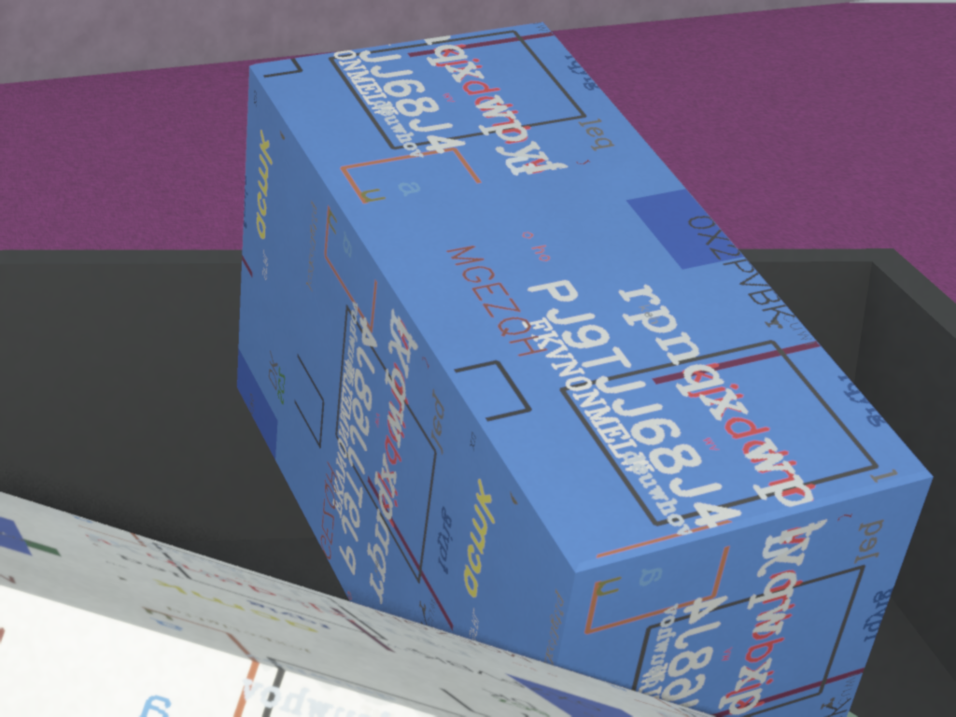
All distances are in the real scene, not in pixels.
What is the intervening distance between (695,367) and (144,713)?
0.501 ft

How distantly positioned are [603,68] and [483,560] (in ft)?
13.607

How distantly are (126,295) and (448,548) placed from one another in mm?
176

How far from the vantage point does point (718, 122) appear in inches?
157.55

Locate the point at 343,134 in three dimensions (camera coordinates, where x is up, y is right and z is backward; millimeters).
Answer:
(37, -22, -325)

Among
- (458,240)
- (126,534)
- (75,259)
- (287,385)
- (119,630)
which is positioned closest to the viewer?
(119,630)

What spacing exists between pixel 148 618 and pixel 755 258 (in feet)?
1.112

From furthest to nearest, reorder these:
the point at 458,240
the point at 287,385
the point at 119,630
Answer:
1. the point at 287,385
2. the point at 458,240
3. the point at 119,630

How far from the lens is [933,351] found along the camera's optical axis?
44.9 cm

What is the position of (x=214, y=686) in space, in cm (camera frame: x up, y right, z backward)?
(-2.5, -2.0, -15.2)

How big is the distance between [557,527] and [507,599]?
2.3 cm

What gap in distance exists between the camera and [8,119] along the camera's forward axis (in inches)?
145.50

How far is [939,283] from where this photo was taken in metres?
3.168

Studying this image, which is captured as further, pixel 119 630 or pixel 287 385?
pixel 287 385

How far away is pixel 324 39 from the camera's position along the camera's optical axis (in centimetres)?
432.6

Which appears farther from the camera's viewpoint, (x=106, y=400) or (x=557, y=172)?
(x=106, y=400)

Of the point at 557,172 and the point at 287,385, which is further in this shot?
the point at 287,385

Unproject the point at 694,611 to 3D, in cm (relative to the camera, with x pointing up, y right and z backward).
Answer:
(-3.5, 3.0, -27.4)

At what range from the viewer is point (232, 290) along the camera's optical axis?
455 mm

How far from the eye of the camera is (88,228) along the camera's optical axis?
3.149 meters

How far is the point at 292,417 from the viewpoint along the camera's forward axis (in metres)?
0.358

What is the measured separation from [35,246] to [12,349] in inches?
105.34

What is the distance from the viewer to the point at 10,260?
44.5 centimetres
